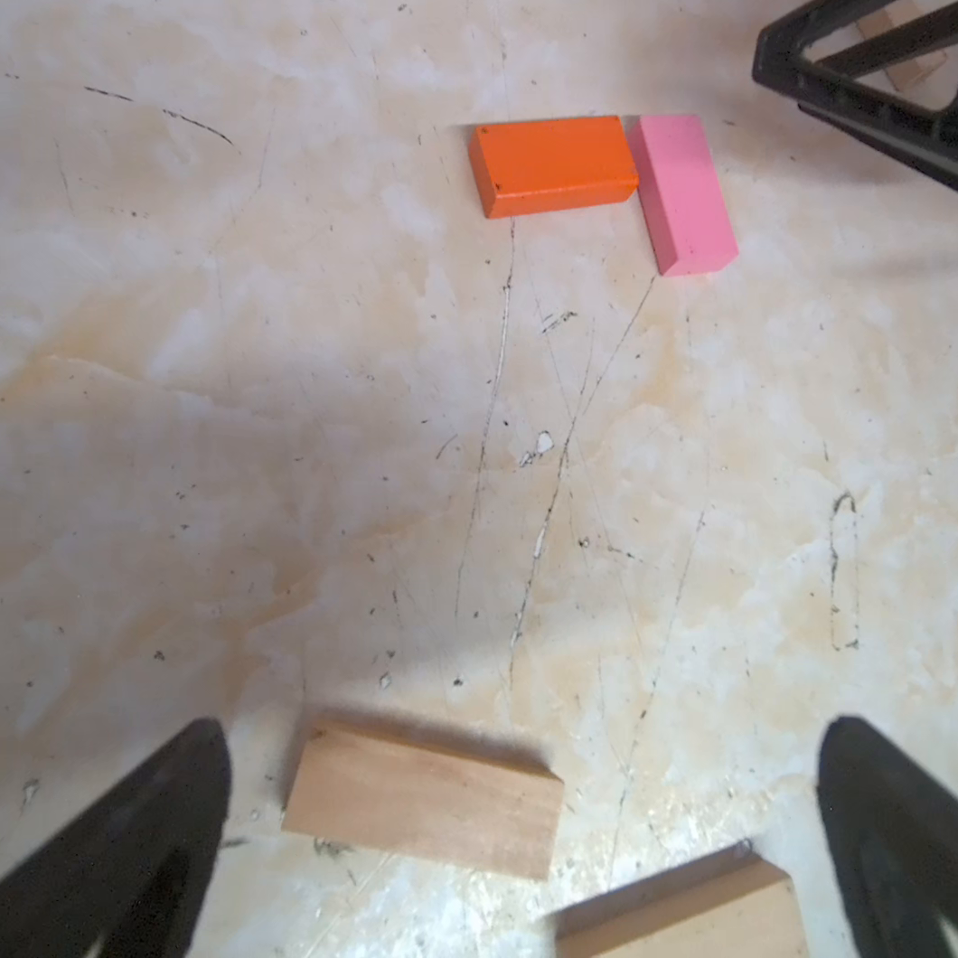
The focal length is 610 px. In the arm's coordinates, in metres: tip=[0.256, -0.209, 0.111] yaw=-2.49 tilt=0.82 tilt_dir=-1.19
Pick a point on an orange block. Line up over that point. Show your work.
Orange block: pixel (545, 164)
Where the gripper would land: (431, 688)
Offset right in the image ≈ 0.031 m
Offset up in the image ≈ 0.170 m
Image right, in the arm's axes = (cos(yaw), sin(yaw)) = (cos(-2.49), sin(-2.49)) = (-0.795, -0.606)
Image up, in the arm's axes = (-sin(yaw), cos(yaw)) = (0.606, -0.795)
Move = offset right × image right + offset up × image up = 0.031 × (-0.795, -0.606) + 0.170 × (0.606, -0.795) = (0.078, -0.154) m
Goal = tip + move = (0.256, -0.209) + (0.078, -0.154) = (0.334, -0.363) m
Length of the move = √(0.078² + (-0.154)²) = 0.173 m
Lined up before the move (within 0.02 m)? 0.173 ≥ 0.02, so no
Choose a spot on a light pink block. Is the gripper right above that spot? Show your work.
Light pink block: pixel (671, 154)
Where the gripper would land: (431, 688)
Offset right in the image ≈ 0.085 m
Offset up in the image ≈ 0.186 m
Image right, in the arm's axes = (cos(yaw), sin(yaw)) = (cos(-2.49), sin(-2.49)) = (-0.795, -0.606)
Image up, in the arm's axes = (-sin(yaw), cos(yaw)) = (0.606, -0.795)
Move = offset right × image right + offset up × image up = 0.085 × (-0.795, -0.606) + 0.186 × (0.606, -0.795) = (0.045, -0.199) m
Goal = tip + move = (0.256, -0.209) + (0.045, -0.199) = (0.301, -0.408) m
Length of the move = √(0.045² + (-0.199)²) = 0.204 m
Lined up (within 0.02 m)? 0.204 ≥ 0.02, so no
